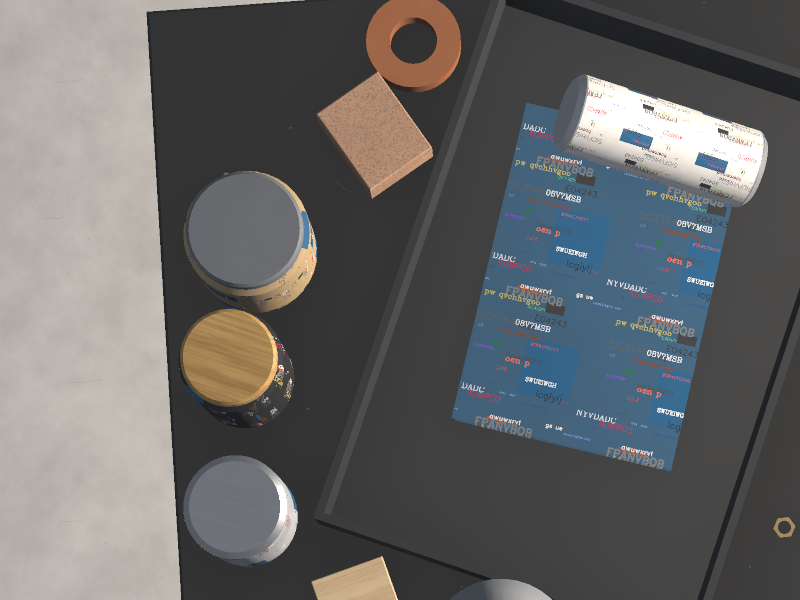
Operator: For my depth test, please say which of the can at (660,141) and the spot at pixel (65,568) is the farther object. Answer in a sentence.
Robot: Out of the can at (660,141) and the spot at pixel (65,568), the one further from the camera is the spot at pixel (65,568).
Operator: How far is the jar at (236,368) from me, looking through this camera? Answer in a sentence.
Robot: The distance between the lens and the jar at (236,368) is 203 cm.
Operator: For this image, is the camera closer to the spot at pixel (51,32) or not, when compared with the spot at pixel (547,513)? (Y/N)
Robot: N
Operator: The spot at pixel (443,5) — depth? Answer in a sentence.
Robot: The spot at pixel (443,5) sits 219 cm from the camera.
Operator: Who is nearer to the camera, the spot at pixel (162,410) or the spot at pixel (385,399)? Answer in a sentence.
Robot: Out of the spot at pixel (162,410) and the spot at pixel (385,399), closest to the camera is the spot at pixel (385,399).
